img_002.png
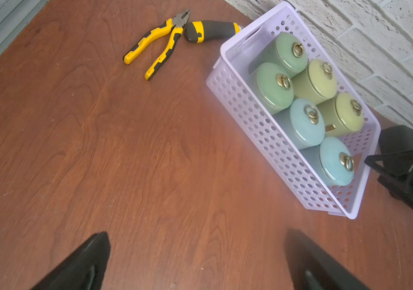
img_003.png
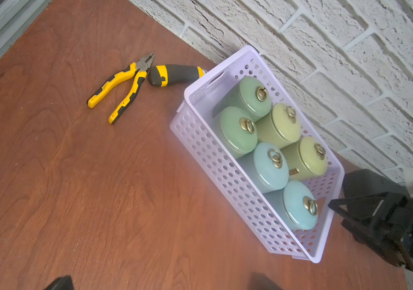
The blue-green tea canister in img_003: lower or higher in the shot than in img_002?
lower

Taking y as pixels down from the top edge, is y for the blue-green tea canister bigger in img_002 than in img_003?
no

